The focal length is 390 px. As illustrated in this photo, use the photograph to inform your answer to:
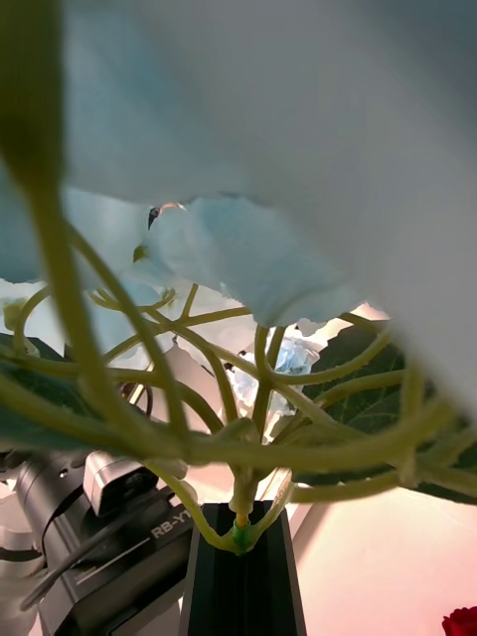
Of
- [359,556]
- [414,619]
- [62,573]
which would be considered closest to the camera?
[62,573]

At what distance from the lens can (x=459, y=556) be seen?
38.0 centimetres

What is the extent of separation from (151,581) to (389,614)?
1.009 ft

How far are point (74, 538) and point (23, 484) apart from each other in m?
0.08

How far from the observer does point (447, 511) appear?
0.41 m

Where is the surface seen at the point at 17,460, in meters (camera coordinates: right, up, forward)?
(-0.178, -0.117, 0.319)

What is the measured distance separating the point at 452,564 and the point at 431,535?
1.39 inches

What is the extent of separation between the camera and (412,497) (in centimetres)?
45.8

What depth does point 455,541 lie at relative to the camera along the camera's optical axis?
39.1cm

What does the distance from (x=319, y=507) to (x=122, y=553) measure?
41.3 cm

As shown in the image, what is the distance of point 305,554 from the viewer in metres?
0.55

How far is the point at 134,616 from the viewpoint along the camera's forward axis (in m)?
0.24

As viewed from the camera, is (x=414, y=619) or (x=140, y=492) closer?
(x=140, y=492)

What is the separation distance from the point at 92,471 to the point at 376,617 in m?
0.39

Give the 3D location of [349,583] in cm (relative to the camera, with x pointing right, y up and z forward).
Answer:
(13.9, -31.8, 46.4)

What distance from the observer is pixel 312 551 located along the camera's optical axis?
1.773ft

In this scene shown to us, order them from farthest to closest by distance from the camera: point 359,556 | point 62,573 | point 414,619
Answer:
point 359,556 > point 414,619 > point 62,573

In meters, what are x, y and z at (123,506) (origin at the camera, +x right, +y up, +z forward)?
(-0.070, -0.119, 0.247)

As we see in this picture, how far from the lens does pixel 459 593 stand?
36.4 cm

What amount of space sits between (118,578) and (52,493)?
85 mm

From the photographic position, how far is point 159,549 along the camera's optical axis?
0.781 ft

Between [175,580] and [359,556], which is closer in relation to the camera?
[175,580]

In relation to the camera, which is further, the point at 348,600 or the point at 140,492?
the point at 348,600
